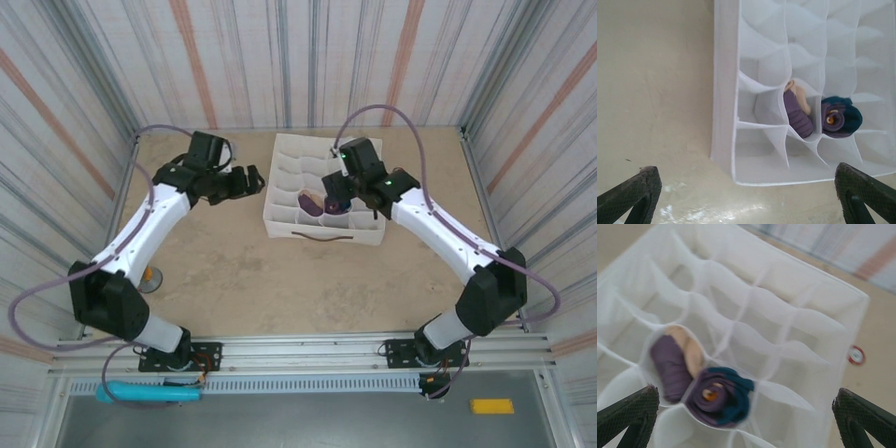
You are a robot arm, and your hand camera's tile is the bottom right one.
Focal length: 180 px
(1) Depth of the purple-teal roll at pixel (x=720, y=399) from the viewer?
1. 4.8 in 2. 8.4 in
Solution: 2.
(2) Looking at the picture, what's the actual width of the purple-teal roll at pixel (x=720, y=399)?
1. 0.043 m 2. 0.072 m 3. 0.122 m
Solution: 2.
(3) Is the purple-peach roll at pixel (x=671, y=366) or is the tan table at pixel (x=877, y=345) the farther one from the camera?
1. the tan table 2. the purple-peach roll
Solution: 1.
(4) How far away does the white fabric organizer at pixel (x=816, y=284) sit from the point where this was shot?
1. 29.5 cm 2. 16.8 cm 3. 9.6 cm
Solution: 1.
